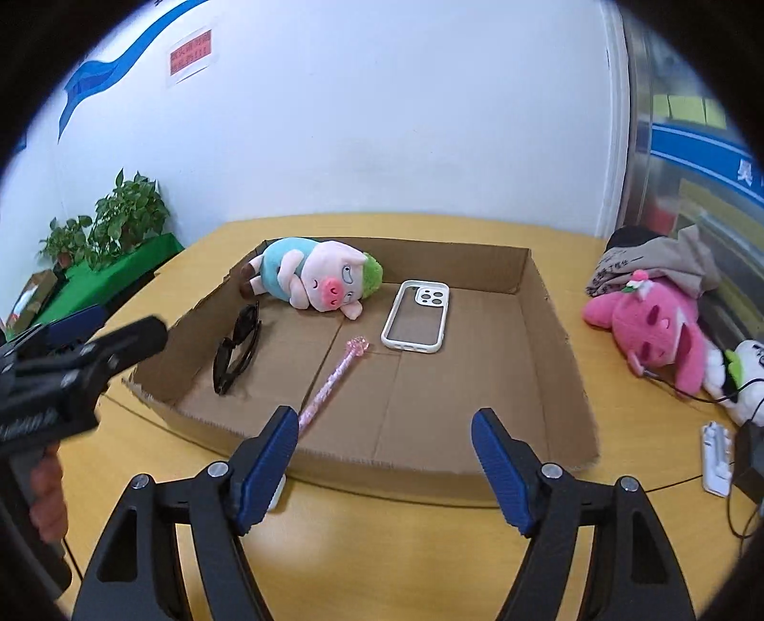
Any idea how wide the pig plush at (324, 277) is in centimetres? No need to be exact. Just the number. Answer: 10
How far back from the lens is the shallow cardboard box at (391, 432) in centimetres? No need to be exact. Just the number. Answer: 27
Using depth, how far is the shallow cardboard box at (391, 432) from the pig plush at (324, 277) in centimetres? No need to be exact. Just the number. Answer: 22
